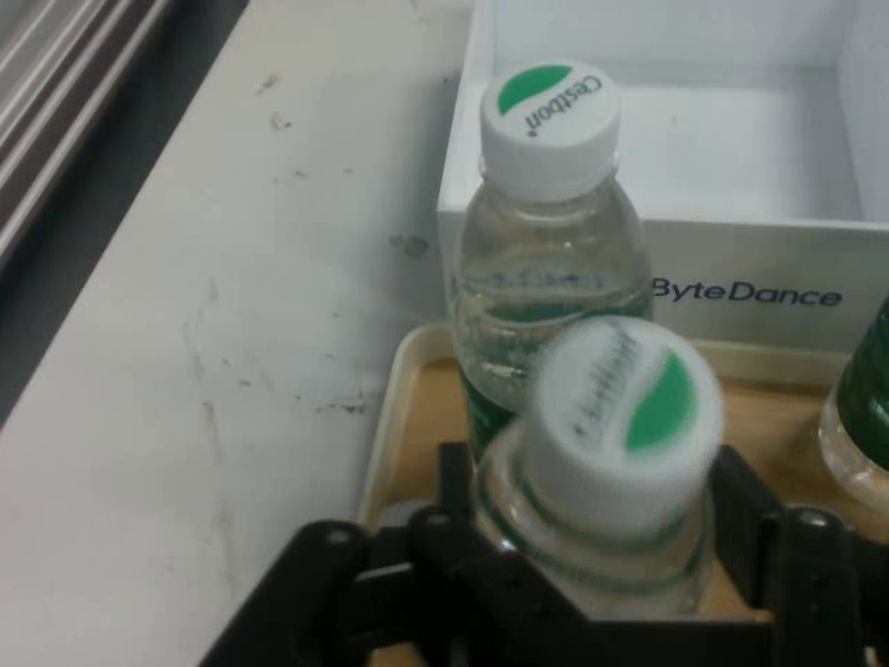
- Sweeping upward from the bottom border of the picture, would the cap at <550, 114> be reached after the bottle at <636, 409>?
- yes
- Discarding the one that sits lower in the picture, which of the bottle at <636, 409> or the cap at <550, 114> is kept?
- the cap
